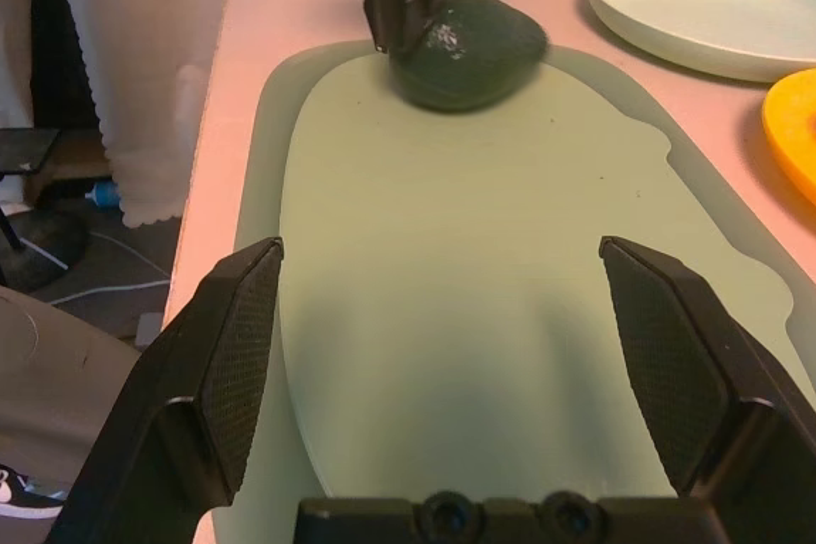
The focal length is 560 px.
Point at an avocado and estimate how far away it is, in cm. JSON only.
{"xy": [483, 47], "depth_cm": 27.8}
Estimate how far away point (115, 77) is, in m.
1.06
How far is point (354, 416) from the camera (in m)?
0.18
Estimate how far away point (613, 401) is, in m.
0.18
